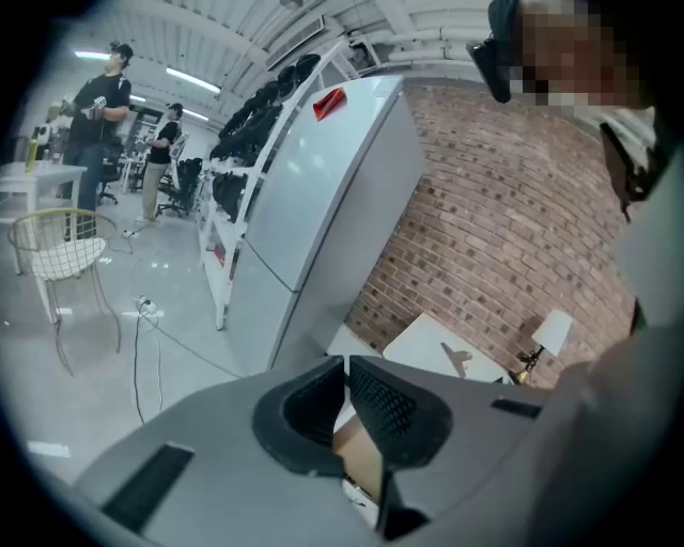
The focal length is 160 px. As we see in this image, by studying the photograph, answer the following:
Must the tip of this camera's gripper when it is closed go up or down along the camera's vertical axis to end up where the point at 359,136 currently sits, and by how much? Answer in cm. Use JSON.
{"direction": "up", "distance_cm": 47.3}

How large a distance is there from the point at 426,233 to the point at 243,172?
111.4 centimetres

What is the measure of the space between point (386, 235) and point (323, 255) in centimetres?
44.5

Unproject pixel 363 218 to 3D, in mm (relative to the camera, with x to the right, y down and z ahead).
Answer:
(80, -226, 618)

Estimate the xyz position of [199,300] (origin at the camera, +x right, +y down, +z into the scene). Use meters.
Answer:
(-1.130, 0.201, 1.006)

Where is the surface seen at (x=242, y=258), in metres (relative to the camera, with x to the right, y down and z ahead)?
(-0.531, -0.090, 0.759)

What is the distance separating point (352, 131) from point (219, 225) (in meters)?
1.108

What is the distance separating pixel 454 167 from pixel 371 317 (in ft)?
3.487

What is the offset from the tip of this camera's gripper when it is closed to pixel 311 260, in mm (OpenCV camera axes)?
(-113, -102, 408)

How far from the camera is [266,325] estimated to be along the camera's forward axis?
0.616 metres

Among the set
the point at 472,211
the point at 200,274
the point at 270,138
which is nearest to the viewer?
the point at 270,138

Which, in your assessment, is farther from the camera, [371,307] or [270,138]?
[371,307]

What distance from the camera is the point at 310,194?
1.618 ft

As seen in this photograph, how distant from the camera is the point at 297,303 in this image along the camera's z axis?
0.590m

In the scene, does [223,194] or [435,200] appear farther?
[435,200]

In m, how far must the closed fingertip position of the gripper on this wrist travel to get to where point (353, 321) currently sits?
1.008

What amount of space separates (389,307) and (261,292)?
0.710m

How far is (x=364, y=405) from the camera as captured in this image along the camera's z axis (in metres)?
0.085

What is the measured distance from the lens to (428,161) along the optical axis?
0.815m

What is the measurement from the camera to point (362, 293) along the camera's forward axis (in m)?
1.049

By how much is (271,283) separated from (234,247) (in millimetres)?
416

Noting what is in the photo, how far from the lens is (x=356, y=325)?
1065mm

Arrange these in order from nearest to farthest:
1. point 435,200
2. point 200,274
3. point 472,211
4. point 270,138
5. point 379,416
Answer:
point 379,416 < point 270,138 < point 472,211 < point 435,200 < point 200,274

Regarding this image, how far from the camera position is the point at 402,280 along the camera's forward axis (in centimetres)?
90.9

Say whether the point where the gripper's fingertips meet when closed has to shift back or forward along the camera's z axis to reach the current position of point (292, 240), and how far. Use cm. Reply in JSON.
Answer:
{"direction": "forward", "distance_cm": 41.9}

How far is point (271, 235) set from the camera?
1.977 feet
